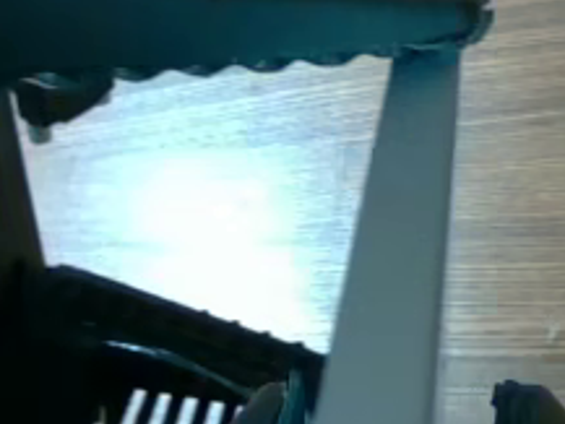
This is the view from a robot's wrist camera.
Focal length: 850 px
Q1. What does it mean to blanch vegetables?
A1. Boil briefly, then chill quickly

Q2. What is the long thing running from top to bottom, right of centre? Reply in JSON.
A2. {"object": "flat grey bar"}

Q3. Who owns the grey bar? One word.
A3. Unknown

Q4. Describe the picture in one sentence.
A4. A blurry close-up shows a dark teal piece with a wavy edge, a grey bar and black parts over a streaked, wood-like surface with a bright glare.

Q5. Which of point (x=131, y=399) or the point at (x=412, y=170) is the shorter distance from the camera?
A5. the point at (x=412, y=170)

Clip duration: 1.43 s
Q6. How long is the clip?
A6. 1.43 seconds

